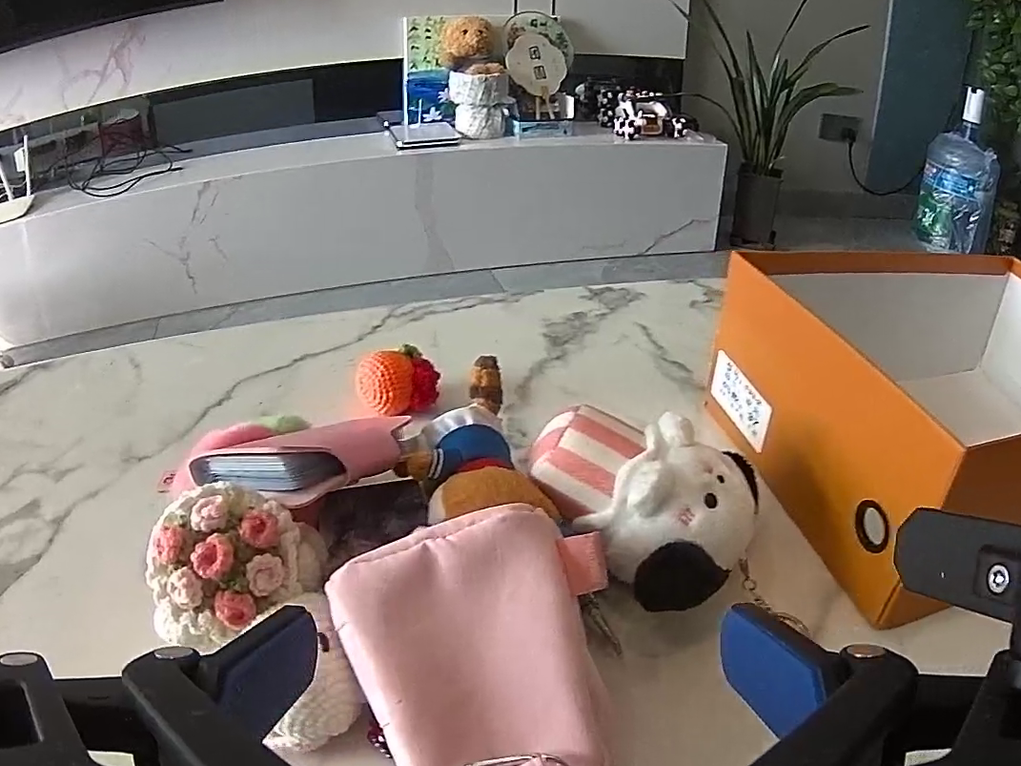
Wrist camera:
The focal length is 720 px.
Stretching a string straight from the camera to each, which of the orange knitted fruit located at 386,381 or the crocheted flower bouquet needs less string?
The crocheted flower bouquet
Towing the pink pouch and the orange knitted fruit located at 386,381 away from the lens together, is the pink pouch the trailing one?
Yes
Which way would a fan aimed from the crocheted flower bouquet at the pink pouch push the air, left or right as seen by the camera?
Right
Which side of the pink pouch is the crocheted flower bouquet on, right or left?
Left
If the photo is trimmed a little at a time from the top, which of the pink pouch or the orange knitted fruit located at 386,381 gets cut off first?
The orange knitted fruit
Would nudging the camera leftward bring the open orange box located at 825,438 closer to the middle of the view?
No
